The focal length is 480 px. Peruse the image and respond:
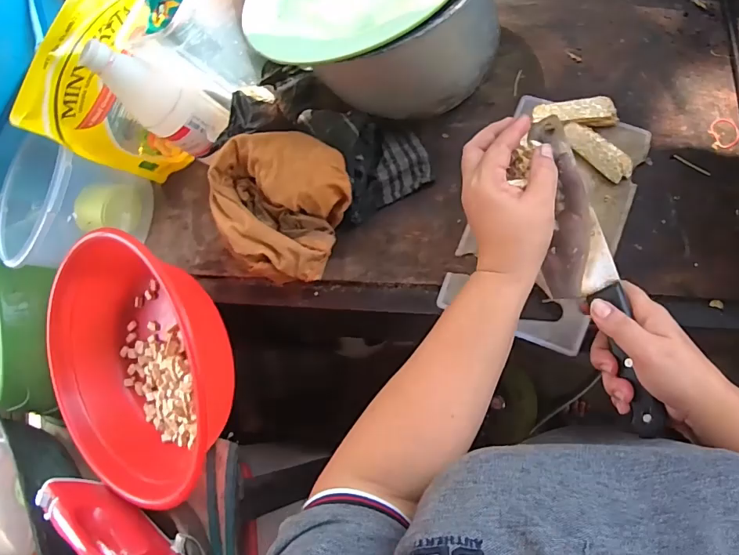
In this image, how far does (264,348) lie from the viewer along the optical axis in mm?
1334

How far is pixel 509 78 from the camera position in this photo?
18.86 inches

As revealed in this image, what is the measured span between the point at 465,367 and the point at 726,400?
0.189m

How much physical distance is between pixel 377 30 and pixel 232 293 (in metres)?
0.340

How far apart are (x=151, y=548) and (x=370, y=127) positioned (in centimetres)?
55.3

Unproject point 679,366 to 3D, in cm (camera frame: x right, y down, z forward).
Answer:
(20.5, 6.0, 27.0)

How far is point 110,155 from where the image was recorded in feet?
1.838

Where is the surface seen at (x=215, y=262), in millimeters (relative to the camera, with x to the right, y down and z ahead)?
(-197, -20, 590)

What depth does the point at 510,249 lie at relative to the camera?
0.339 m

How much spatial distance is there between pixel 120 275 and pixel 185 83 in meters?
0.289

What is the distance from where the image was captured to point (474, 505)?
0.226 m

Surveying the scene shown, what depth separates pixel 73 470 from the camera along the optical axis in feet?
2.543

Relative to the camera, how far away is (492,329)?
338 millimetres

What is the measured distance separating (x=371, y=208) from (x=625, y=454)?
346mm

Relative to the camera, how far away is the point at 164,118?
0.502 meters

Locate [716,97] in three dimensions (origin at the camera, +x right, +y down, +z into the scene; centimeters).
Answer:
(35.0, -20.1, 38.3)

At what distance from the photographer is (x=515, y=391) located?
3.425ft
